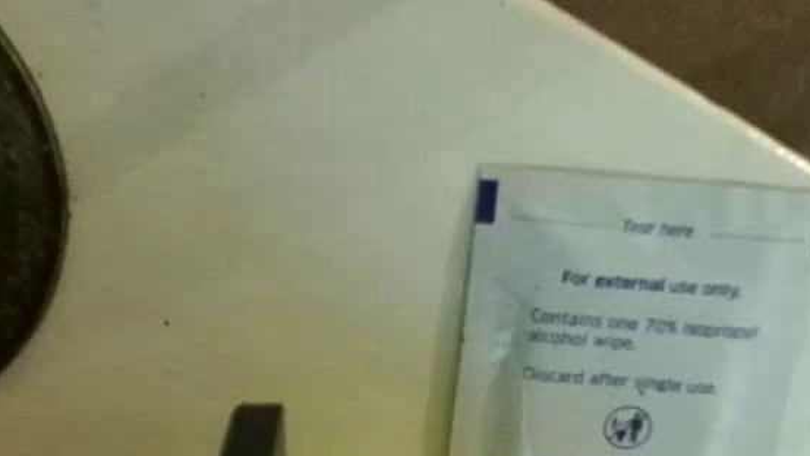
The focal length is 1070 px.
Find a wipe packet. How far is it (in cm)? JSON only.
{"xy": [640, 274], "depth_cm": 19.5}
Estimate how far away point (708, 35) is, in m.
1.23
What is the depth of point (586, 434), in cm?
20.4
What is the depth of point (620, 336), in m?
0.20
